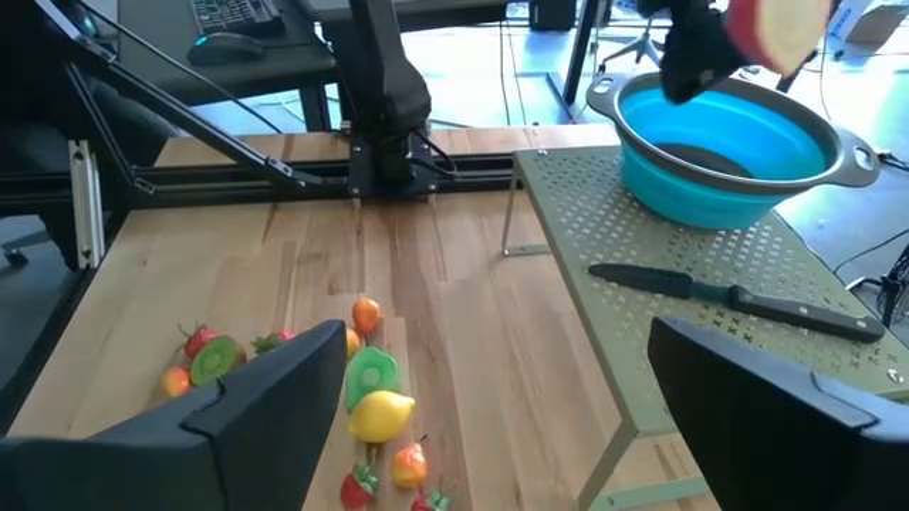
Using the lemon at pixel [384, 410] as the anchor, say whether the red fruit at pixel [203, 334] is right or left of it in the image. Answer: left
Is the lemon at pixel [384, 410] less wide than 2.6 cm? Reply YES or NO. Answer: NO
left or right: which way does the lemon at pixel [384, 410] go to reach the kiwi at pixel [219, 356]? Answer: left
